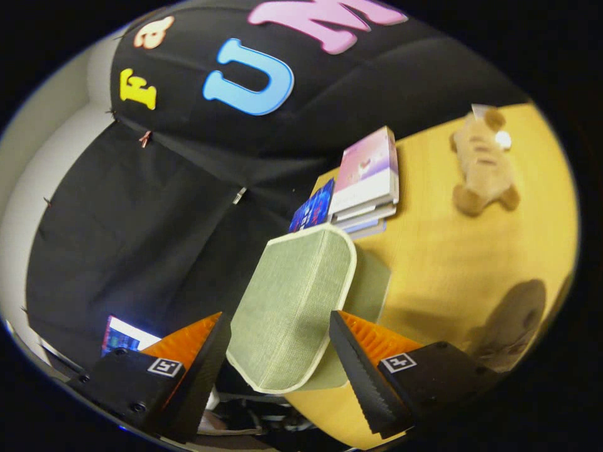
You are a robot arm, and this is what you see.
> distance camera the black cloth wall at (138, 226)
Measure in centimetres.
79
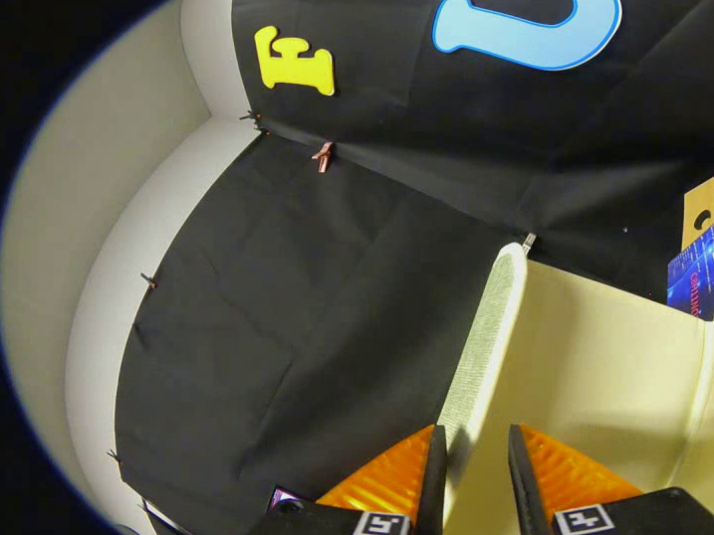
> distance camera pixel (586, 222)
Measure in centimetres.
66
